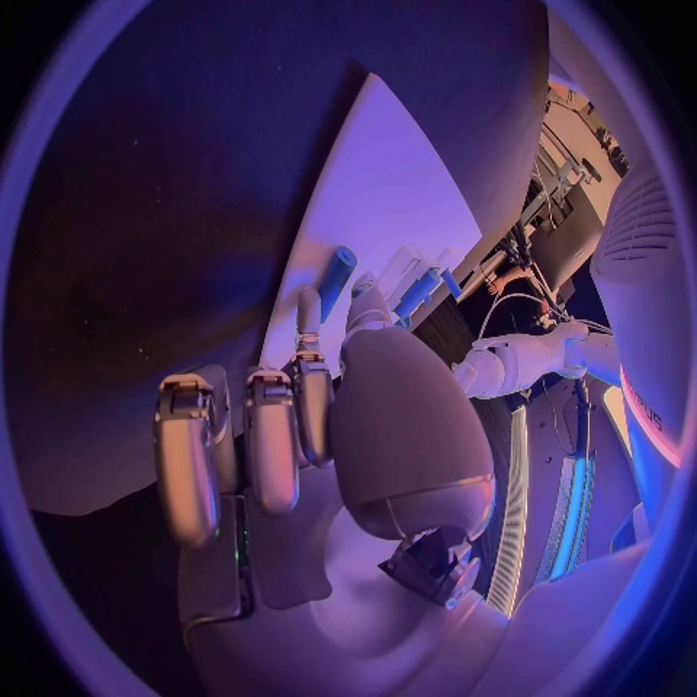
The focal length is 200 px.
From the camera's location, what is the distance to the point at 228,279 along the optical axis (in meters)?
0.088

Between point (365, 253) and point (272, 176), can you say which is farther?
point (365, 253)

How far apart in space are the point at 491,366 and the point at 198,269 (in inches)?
18.45

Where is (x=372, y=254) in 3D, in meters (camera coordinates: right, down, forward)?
(0.022, -0.056, 0.142)

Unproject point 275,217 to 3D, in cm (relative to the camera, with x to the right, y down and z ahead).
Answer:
(-3.1, -4.8, 8.0)

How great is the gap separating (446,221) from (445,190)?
0.159 feet

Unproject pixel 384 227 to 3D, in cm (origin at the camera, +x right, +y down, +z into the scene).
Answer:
(2.8, -6.7, 12.5)

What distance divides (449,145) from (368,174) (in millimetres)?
70

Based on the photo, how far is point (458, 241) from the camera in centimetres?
24.0

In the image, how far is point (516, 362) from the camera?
33.4 cm

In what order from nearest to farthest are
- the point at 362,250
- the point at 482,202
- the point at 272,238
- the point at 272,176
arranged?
the point at 272,176 < the point at 272,238 < the point at 362,250 < the point at 482,202

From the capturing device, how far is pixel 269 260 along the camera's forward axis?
0.097 m

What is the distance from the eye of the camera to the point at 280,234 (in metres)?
0.089

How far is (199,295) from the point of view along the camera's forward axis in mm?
82

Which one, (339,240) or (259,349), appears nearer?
(339,240)

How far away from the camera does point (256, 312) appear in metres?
0.121

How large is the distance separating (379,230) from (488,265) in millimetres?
1815

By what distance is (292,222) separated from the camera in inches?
3.47

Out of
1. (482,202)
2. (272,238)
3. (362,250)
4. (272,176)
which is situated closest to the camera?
(272,176)

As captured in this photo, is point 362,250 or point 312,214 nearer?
point 312,214

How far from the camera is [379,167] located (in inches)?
3.32

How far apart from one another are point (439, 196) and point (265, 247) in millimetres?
138

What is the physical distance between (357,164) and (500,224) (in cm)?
49.8
